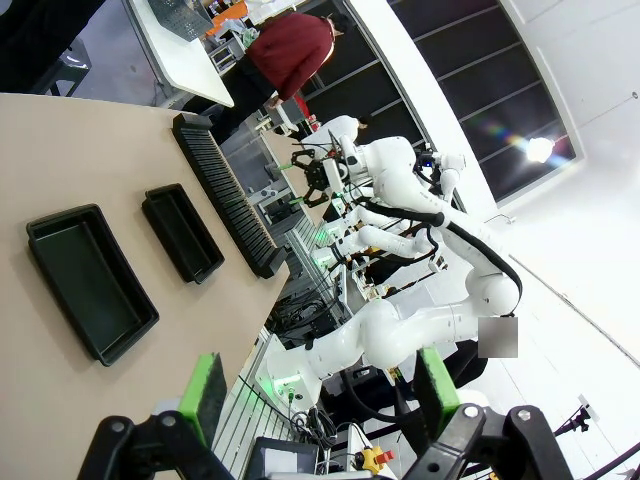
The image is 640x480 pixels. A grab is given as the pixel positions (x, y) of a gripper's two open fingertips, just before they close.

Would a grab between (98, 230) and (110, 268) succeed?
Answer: No

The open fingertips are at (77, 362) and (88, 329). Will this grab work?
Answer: Yes

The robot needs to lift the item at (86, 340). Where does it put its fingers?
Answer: [[42, 305], [69, 291]]

